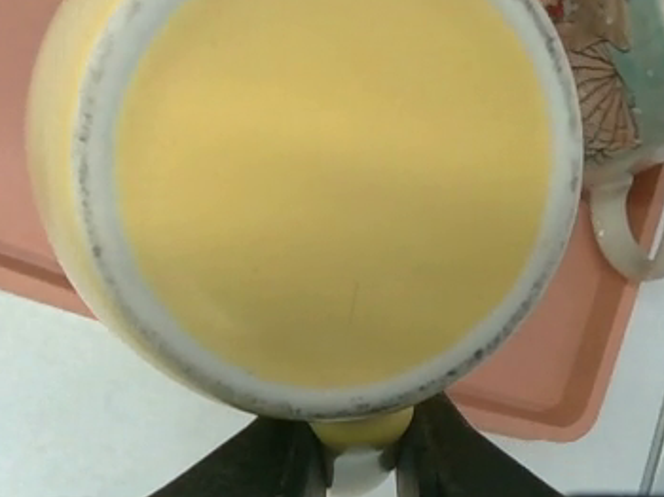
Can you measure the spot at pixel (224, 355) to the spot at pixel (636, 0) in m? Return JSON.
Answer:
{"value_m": 0.210}
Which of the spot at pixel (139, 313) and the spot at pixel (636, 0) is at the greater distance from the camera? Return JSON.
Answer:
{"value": "spot at pixel (636, 0)"}
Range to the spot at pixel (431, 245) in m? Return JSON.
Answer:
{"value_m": 0.080}
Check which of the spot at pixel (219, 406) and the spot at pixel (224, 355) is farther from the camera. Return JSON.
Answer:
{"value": "spot at pixel (219, 406)"}
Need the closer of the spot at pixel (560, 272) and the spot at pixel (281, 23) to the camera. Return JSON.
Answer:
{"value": "spot at pixel (281, 23)"}
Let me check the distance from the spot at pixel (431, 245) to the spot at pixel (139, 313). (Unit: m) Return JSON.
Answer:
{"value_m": 0.031}
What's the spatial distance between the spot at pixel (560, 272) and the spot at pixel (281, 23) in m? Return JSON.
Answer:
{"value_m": 0.315}
